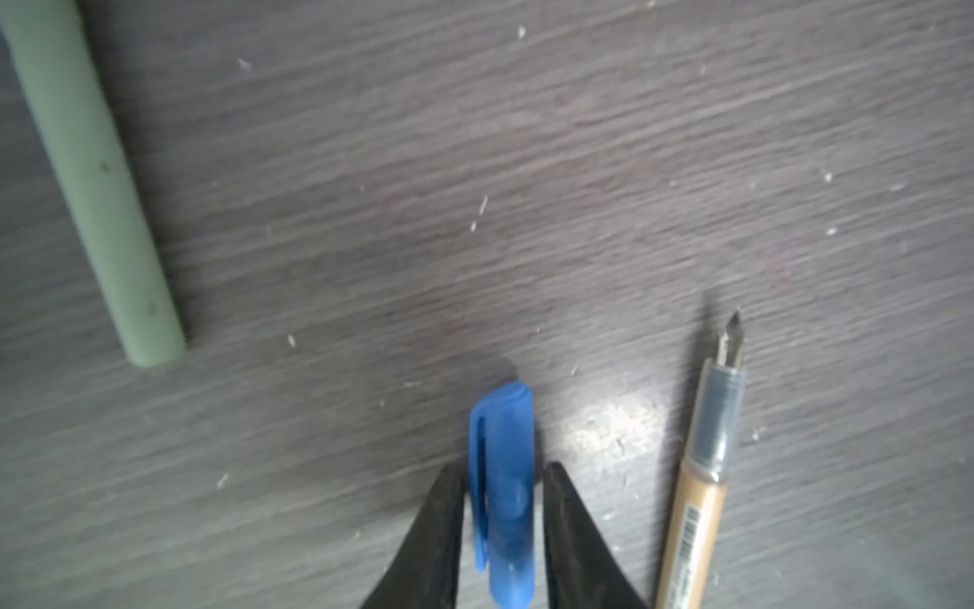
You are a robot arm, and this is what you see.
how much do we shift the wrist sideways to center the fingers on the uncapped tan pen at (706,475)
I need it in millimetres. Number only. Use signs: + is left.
-59
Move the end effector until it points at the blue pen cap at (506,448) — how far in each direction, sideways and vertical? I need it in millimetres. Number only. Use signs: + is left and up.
(-3, +15)
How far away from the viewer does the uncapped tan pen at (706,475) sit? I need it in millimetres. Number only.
96
